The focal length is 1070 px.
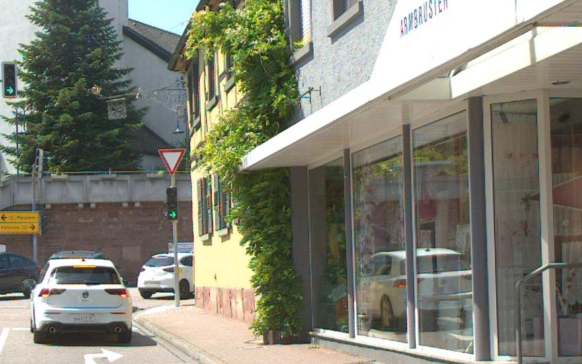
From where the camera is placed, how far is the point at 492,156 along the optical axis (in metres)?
10.4

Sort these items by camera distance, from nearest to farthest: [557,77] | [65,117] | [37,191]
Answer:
[557,77] → [37,191] → [65,117]

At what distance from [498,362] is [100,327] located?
31.7 feet

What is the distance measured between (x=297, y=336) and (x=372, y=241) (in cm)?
294

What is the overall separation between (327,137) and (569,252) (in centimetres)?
363

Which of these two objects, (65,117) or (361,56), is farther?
(65,117)

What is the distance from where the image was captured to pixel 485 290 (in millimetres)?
10242

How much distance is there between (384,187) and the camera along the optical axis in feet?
50.9

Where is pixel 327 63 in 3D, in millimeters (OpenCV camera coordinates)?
(484, -1528, 14666)

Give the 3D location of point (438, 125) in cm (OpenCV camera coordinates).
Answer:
(168, -61, 1237)

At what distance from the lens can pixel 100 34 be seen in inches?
2404

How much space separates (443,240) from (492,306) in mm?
2616

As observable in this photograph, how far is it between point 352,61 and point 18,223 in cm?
4059

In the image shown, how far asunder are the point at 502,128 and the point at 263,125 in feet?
20.4

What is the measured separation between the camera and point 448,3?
859cm

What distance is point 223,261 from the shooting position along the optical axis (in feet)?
80.5

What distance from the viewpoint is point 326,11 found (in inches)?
583

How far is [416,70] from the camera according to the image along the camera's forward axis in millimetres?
9242

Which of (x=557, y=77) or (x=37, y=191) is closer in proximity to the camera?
(x=557, y=77)

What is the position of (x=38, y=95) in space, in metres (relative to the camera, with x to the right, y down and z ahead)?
(-13.87, -4.51, 58.40)

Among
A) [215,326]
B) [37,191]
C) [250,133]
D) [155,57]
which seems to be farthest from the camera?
[155,57]

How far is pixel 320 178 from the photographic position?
16678mm
